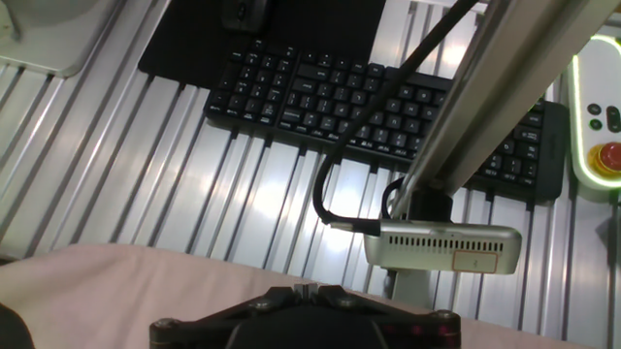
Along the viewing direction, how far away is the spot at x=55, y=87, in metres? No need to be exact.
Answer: 0.51 m
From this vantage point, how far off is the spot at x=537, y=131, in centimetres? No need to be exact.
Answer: 44 cm
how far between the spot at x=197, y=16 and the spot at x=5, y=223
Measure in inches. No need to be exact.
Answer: 12 in
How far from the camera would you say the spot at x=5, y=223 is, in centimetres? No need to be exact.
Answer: 46 cm
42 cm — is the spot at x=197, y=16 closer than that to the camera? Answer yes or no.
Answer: No
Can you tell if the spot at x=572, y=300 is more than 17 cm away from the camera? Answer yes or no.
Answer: Yes
